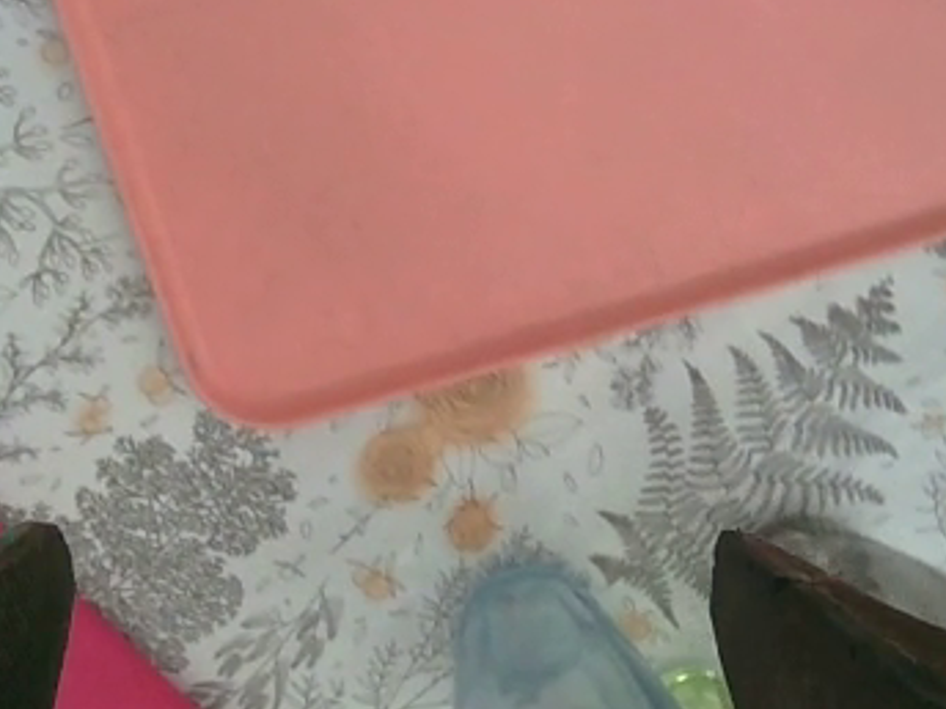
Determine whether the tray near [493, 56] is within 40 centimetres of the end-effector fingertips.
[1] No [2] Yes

2

